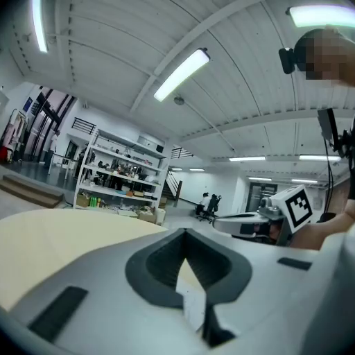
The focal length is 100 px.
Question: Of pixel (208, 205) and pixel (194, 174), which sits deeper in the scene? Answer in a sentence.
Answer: Pixel (194, 174) is further away.

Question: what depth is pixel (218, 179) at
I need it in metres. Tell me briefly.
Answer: 4.96 meters or so.

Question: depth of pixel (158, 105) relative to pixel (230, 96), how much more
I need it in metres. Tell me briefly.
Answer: Around 0.79 meters, I think.

